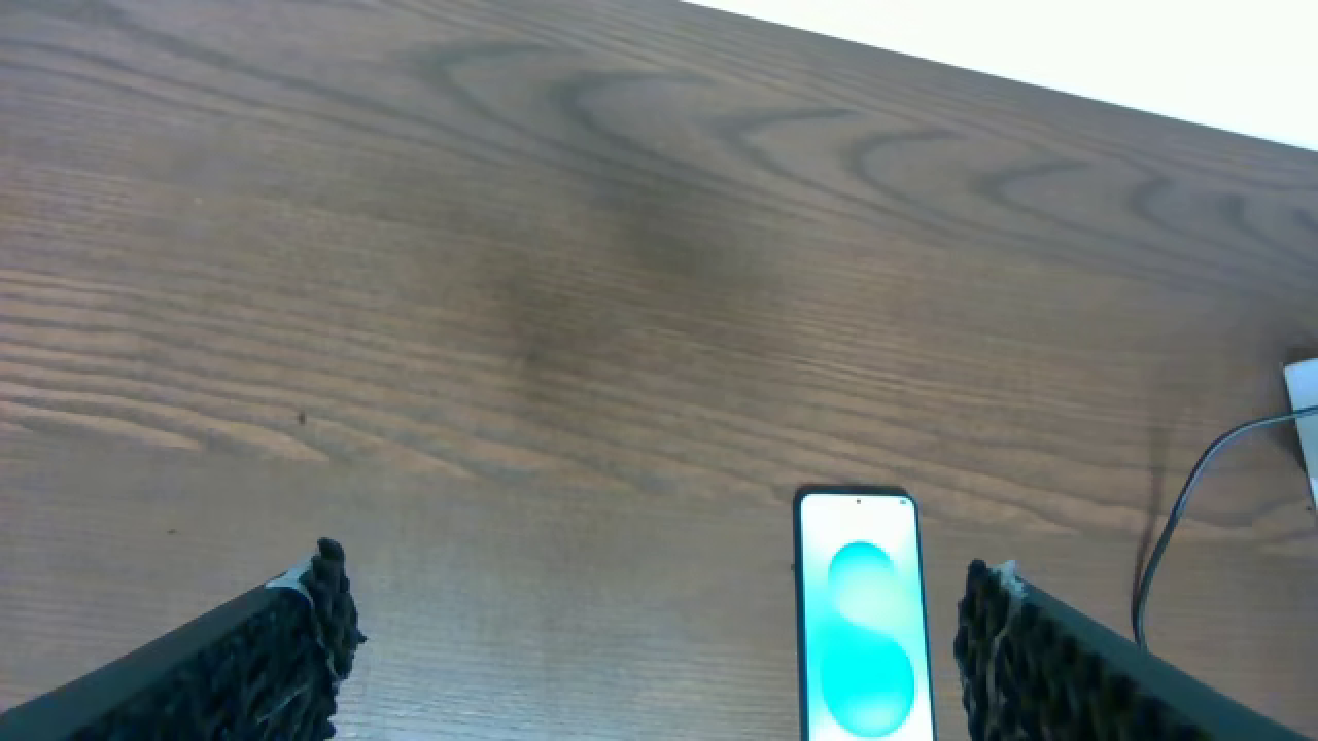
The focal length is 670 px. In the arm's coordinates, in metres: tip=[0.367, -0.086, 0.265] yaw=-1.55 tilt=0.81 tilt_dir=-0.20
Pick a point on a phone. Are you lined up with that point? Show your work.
Phone: pixel (861, 626)
Spot straight below the gripper: (543, 598)
Gap right in the picture ~ 0.176 m
Gap up in the picture ~ -0.014 m
Picture right, in the arm's axes = (cos(yaw), sin(yaw)) = (cos(-1.55), sin(-1.55)) = (0.021, -1.000)
Picture up, in the arm's axes = (-sin(yaw), cos(yaw)) = (1.000, 0.021)
Move = gap right * picture right + gap up * picture up = 0.176 * (0.021, -1.000) + (-0.014) * (1.000, 0.021) = (-0.010, -0.176) m
New position = tip + move = (0.367, -0.086) + (-0.010, -0.176) = (0.357, -0.262) m
Length of the move = sqrt((-0.010)**2 + (-0.176)**2) = 0.176 m
Lined up (within 0.02 m)? 0.176 >= 0.02, so no
